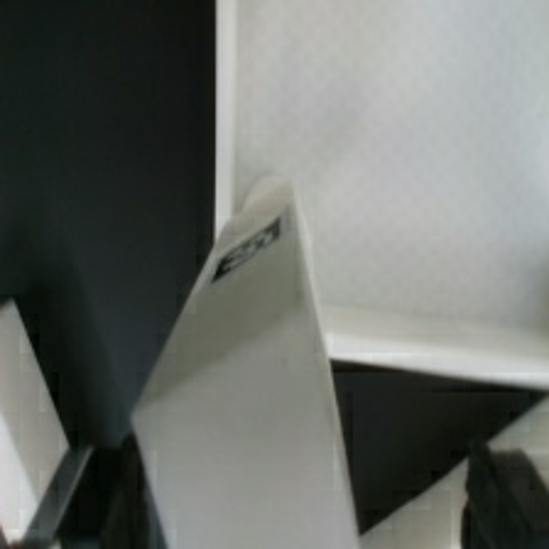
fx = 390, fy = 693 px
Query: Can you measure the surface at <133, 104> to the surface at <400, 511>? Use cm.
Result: 19 cm
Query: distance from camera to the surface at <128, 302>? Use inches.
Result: 8 in
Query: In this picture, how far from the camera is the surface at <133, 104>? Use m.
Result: 0.19 m
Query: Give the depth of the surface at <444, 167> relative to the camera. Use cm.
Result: 19 cm
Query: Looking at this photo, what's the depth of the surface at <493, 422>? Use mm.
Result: 214 mm
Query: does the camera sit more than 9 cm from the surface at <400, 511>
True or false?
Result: true
